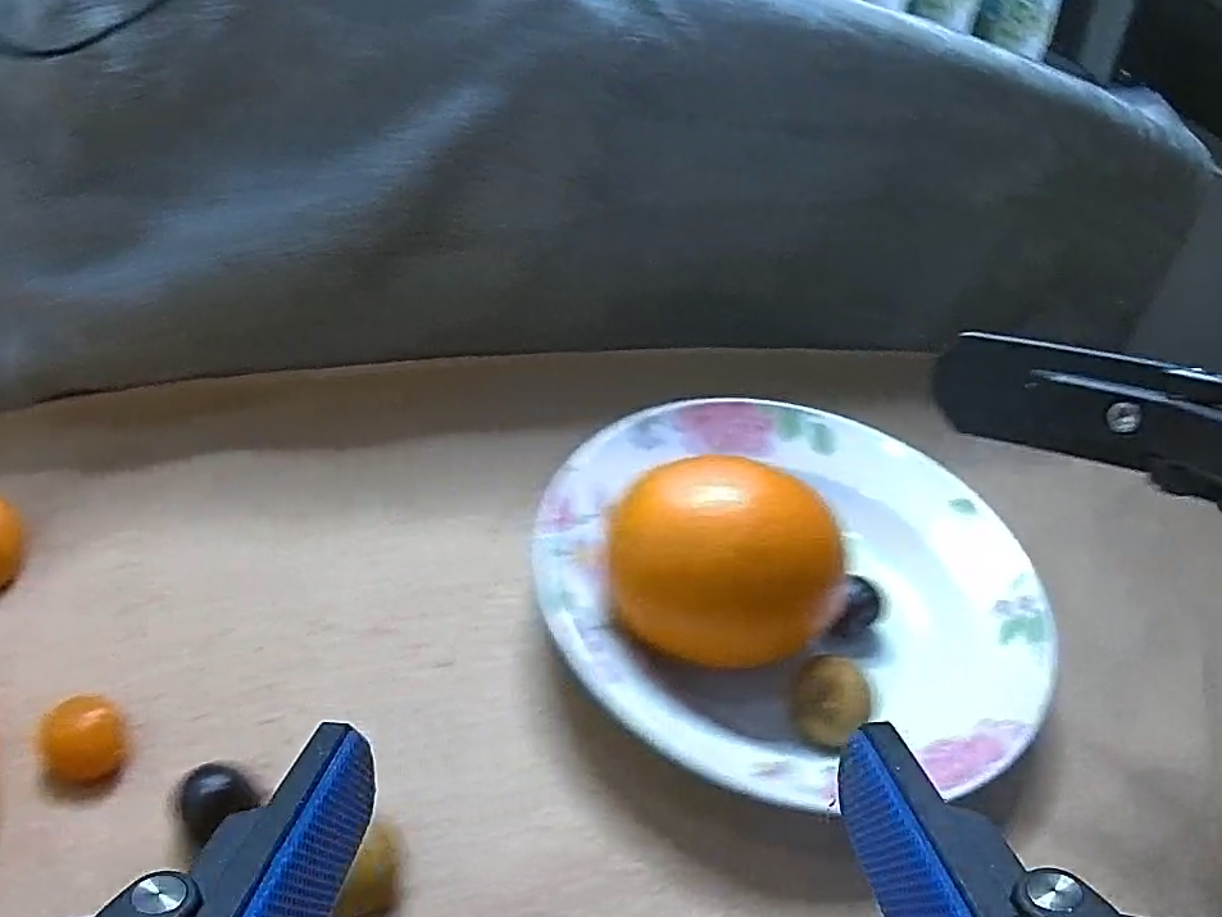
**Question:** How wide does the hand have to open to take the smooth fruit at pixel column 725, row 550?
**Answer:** About 6.9 cm.

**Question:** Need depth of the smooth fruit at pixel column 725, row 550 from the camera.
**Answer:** About 21.0 cm.

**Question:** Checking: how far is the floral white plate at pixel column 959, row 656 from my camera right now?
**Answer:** About 25.3 cm.

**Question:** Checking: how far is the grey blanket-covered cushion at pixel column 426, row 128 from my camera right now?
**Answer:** About 24.5 cm.

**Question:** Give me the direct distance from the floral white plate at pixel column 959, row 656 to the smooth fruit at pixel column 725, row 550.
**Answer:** About 10.8 cm.

